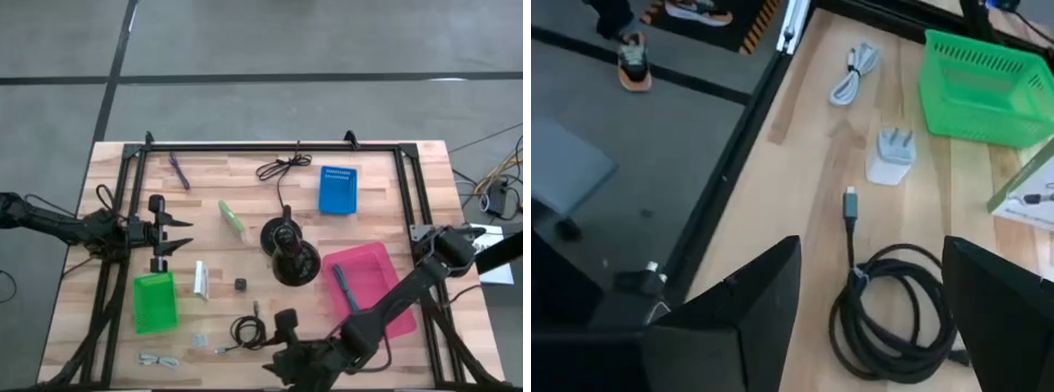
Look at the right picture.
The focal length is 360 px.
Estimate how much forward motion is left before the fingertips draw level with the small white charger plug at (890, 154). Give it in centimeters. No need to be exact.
About 19 centimeters.
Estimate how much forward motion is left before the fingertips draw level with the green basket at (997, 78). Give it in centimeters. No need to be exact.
About 34 centimeters.
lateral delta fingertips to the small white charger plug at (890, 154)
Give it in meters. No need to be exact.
0.03 meters right.
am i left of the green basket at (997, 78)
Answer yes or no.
Yes.
